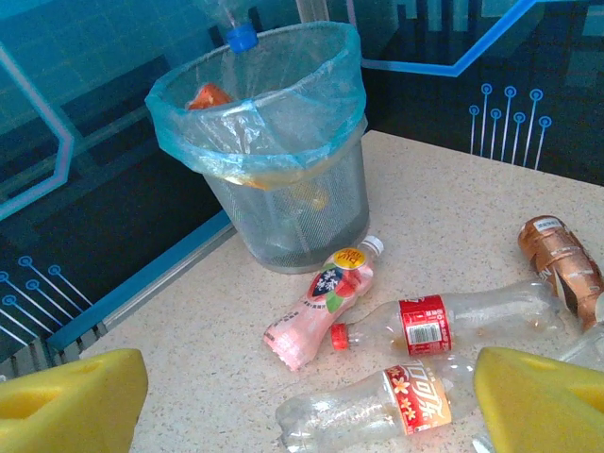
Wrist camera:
Input: whats closer to the camera the blue-green bag at 265,105 or the red cap at 340,336
Output: blue-green bag
Input: I want to know how far the pink bottle at 326,297 is from the crushed brown bottle at 562,260. Use m. A rough figure will do.
Output: 0.27
Input: How far does the camera sit from the pink bottle at 326,297? Use m. A rough figure will do.
Output: 0.45
Input: depth from camera for the crushed brown bottle at 562,260
Use m. A rough figure will do.
Output: 0.40
Input: Estimate how far from the lens the surface at 206,378 is. Use m. A rough figure will do.
Output: 0.48
Input: Of the surface at 38,216 and the surface at 533,393, which has the smaller depth?
Output: surface at 533,393
Input: For this image, determine the depth of the surface at 373,155. Use m. A rough figure will do.
Output: 0.75
